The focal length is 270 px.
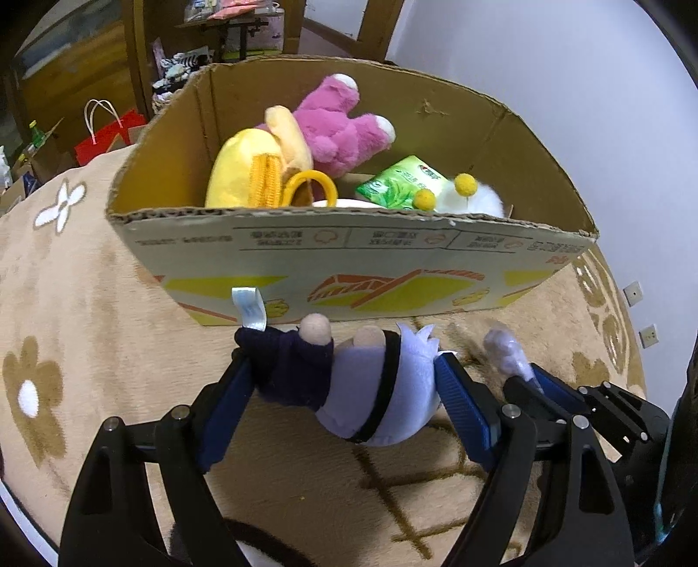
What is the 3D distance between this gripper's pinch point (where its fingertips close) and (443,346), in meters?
0.09

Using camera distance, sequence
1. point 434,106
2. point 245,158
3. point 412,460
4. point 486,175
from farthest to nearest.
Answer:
1. point 486,175
2. point 434,106
3. point 412,460
4. point 245,158

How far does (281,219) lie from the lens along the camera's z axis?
71mm

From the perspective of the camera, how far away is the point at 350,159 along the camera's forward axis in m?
0.15

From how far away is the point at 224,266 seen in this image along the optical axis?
0.09 meters

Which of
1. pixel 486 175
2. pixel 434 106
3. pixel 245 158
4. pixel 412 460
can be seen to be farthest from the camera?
pixel 486 175

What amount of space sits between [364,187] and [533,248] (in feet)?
0.42

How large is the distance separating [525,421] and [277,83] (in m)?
0.22

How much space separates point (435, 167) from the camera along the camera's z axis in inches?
9.13

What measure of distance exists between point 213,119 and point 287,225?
153mm

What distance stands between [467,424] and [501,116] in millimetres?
237

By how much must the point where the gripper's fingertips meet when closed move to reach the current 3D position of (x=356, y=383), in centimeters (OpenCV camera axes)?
(0.5, 0.6, -2.5)

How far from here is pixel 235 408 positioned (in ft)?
0.28

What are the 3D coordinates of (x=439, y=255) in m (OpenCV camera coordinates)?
(0.038, -0.012, 0.104)

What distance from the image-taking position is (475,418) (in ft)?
0.23

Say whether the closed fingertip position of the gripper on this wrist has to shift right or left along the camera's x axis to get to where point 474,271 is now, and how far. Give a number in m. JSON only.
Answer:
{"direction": "right", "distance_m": 0.064}

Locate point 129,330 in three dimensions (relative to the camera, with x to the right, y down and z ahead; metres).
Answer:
(-0.149, 0.031, 0.140)

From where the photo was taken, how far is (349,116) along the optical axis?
0.576ft

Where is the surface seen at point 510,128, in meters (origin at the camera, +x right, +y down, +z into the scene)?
(0.141, -0.134, 0.169)

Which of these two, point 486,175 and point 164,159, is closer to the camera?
point 164,159

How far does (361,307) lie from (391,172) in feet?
0.38

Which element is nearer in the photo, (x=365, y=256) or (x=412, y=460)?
(x=365, y=256)

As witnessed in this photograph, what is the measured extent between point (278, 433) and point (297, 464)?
0.02m

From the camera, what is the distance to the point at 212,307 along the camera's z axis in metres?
0.13

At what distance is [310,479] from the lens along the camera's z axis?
0.13m

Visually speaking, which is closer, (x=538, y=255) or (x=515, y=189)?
(x=538, y=255)

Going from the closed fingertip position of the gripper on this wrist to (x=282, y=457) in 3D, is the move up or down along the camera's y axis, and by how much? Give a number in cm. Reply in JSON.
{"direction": "down", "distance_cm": 6.6}
